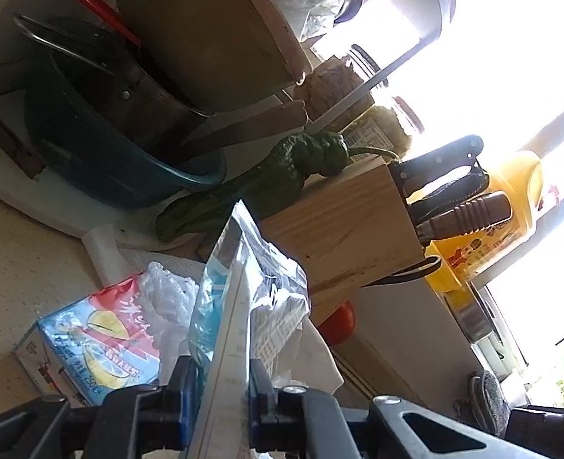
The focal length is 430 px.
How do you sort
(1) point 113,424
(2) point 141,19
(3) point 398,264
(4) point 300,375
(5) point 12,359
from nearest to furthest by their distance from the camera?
1. (1) point 113,424
2. (5) point 12,359
3. (2) point 141,19
4. (4) point 300,375
5. (3) point 398,264

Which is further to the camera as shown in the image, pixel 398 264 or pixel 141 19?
pixel 398 264

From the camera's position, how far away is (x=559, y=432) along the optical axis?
0.208 m

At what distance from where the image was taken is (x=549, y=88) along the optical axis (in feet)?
2.003

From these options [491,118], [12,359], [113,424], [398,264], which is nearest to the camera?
[113,424]

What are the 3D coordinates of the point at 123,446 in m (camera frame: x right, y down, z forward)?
(-0.028, 0.039, 0.066)

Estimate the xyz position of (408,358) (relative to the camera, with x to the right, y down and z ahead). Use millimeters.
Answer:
(202, 195, 626)

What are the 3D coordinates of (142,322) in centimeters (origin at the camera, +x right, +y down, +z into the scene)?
(-8.9, 5.9, 26.0)

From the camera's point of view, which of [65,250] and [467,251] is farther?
[467,251]

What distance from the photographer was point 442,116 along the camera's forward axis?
2.003 feet

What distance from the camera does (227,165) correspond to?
424mm

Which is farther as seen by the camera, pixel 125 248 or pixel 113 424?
pixel 125 248

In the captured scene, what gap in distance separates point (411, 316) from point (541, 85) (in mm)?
457

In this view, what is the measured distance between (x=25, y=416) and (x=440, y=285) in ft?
2.010

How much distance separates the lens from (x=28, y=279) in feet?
0.820

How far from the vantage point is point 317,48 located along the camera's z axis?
55.7 cm

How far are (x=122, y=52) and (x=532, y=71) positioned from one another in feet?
2.107

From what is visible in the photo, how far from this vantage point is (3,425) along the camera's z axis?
0.066 meters

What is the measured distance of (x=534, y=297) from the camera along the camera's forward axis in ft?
2.615

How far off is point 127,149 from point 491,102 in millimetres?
588

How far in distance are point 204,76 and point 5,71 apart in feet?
0.598

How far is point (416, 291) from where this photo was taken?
58.3cm

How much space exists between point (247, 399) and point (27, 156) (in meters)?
0.275
